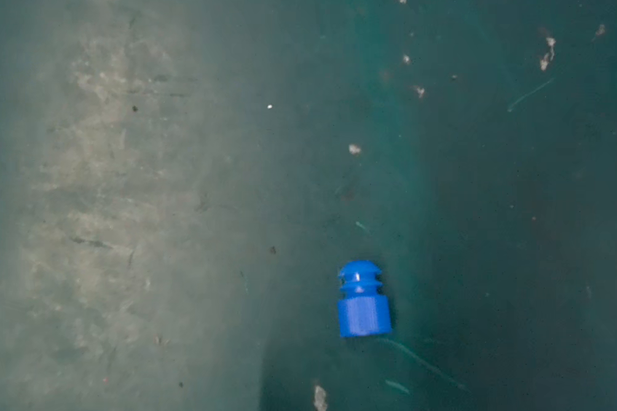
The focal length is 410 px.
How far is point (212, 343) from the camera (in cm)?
13.2
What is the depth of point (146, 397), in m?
0.128
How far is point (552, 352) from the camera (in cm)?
14.0
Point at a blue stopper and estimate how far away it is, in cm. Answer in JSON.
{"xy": [364, 308], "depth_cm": 12.9}
